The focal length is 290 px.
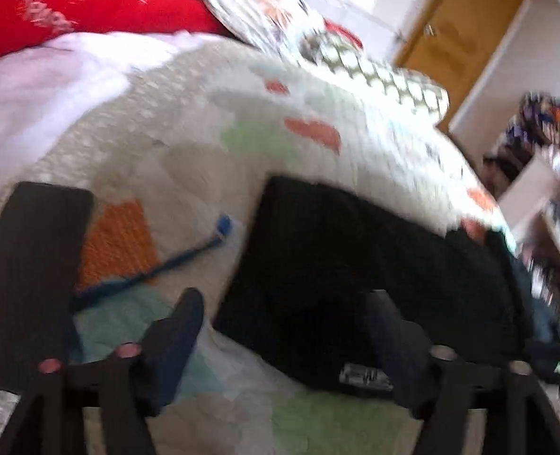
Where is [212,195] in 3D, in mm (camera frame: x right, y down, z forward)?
(-60, -29, 252)

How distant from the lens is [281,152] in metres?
0.341

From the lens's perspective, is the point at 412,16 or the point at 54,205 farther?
the point at 412,16

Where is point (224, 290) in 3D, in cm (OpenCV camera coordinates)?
(-3.8, 4.3, 19.5)

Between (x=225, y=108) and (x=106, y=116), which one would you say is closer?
(x=106, y=116)

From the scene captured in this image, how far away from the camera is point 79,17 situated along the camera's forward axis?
14.06 inches

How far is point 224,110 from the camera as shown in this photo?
364 mm

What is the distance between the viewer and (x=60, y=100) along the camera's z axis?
260 millimetres

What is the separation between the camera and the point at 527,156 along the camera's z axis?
1534mm

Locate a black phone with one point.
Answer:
(23,279)

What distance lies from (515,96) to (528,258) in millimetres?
1807

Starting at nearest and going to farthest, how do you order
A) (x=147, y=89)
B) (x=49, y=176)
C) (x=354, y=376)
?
(x=354, y=376) → (x=49, y=176) → (x=147, y=89)

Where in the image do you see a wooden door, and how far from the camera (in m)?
(458, 24), 1.976 m

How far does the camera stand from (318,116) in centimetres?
45.7

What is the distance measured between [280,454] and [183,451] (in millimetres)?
55

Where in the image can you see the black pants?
[349,265]

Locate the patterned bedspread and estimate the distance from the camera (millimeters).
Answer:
[174, 123], 308 millimeters

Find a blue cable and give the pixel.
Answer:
(174, 265)

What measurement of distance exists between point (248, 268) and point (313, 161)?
19.5 cm

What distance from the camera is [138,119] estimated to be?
28.9 cm

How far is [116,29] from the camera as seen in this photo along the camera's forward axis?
440 millimetres

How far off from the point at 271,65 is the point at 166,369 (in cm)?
62.1
